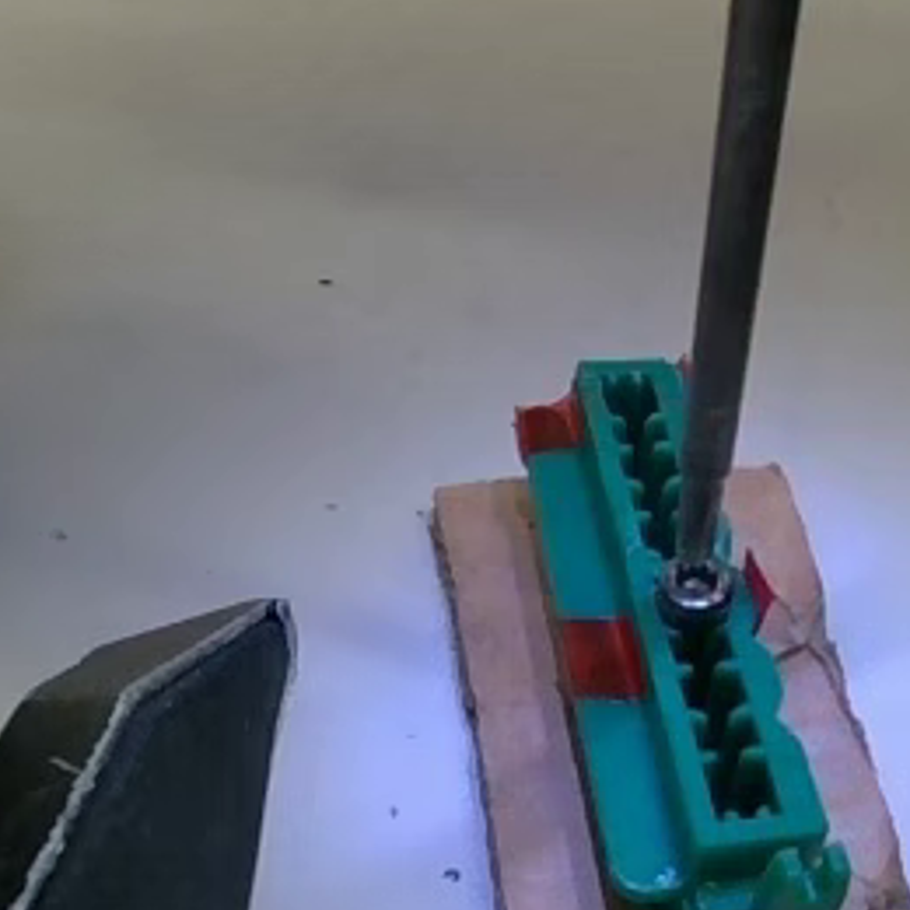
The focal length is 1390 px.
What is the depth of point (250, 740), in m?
0.10
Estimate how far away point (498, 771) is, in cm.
9.8
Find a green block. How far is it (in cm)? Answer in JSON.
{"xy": [698, 778], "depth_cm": 8.4}
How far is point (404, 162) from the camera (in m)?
0.15
